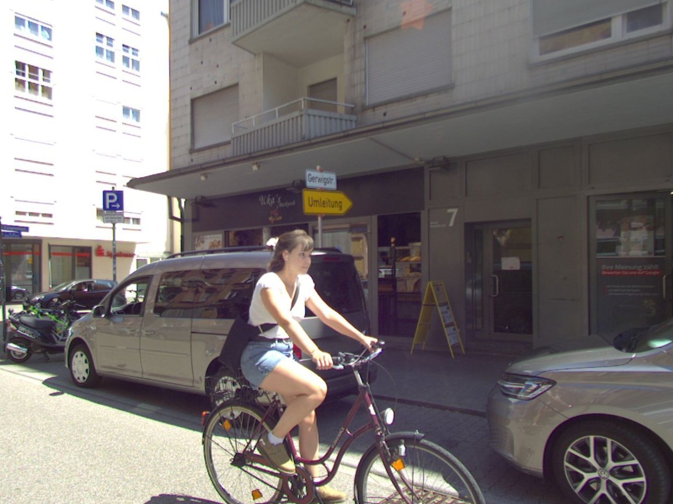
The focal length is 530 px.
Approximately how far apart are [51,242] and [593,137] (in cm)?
2506

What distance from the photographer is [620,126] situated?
8289mm

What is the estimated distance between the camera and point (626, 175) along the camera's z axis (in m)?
8.28

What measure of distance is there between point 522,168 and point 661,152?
71.3 inches

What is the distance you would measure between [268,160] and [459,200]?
11.5 ft

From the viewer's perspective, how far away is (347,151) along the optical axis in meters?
9.46

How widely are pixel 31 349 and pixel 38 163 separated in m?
17.6

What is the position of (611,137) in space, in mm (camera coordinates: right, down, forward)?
(3956, -1617, 8336)

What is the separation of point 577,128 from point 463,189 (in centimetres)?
194

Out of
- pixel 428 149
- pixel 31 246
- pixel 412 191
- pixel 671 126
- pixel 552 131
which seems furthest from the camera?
pixel 31 246

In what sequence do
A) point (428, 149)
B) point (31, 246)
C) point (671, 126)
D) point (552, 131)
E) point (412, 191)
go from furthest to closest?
point (31, 246) → point (412, 191) → point (428, 149) → point (552, 131) → point (671, 126)

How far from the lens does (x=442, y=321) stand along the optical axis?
9.16 m

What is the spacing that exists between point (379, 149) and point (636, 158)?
373cm

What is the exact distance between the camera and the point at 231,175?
1103cm

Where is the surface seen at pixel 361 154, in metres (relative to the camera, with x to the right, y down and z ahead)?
(0.41, -1.69, 9.58)

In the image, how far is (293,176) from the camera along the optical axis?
11.2 meters

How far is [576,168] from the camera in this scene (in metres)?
8.65

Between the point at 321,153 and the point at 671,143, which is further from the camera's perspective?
the point at 321,153

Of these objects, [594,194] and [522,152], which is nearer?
[594,194]

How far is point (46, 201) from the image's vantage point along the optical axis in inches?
907

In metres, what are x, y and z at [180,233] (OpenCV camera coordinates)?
(-9.93, -1.20, 32.39)

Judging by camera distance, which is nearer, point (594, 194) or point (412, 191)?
point (594, 194)

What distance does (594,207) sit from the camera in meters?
8.49
